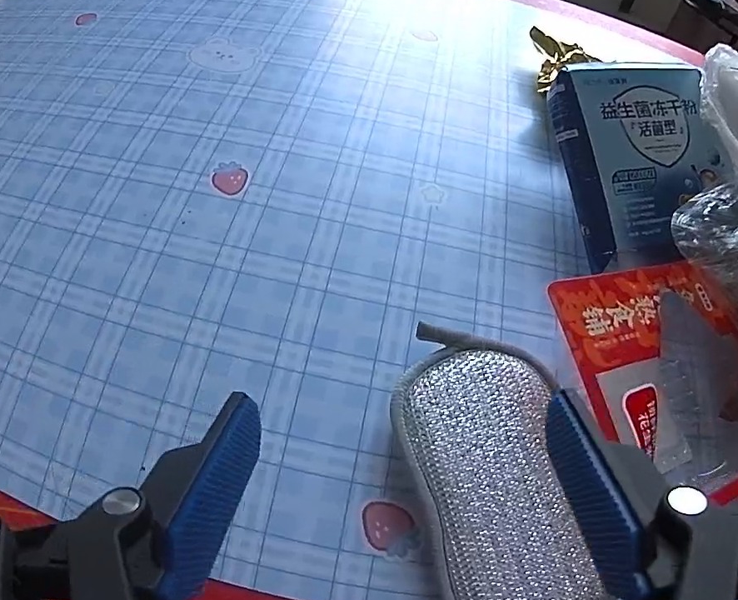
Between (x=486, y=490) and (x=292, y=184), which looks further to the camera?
(x=292, y=184)

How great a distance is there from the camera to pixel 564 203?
347 millimetres

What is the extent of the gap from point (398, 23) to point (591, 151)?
25.6 cm

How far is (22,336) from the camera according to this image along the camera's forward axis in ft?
0.827

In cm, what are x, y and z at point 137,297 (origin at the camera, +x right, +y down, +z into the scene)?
(-13.4, 0.0, 27.5)

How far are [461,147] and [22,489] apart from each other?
0.363 m

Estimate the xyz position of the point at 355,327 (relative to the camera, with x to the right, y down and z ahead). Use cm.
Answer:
(-0.8, 1.5, 28.1)

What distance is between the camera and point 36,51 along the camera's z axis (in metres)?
0.386

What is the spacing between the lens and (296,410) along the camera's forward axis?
25.5 centimetres

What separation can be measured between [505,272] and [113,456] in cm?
24.9

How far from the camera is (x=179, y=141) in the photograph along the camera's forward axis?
1.112 feet

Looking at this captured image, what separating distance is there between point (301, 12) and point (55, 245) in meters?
0.322

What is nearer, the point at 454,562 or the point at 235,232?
the point at 454,562

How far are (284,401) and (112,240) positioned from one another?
0.151 metres

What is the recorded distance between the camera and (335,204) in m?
0.324

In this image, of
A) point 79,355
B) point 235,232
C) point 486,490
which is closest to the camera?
point 486,490

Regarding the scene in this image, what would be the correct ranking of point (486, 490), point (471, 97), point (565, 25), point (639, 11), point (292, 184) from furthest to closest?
point (639, 11), point (565, 25), point (471, 97), point (292, 184), point (486, 490)

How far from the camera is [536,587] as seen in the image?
19.9 centimetres

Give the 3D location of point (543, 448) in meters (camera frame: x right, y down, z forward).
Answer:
(0.085, 0.074, 0.235)

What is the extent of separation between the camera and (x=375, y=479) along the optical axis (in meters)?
0.240

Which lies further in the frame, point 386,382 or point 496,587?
point 386,382

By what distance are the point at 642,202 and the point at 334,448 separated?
0.241 m

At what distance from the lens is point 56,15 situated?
0.421 meters
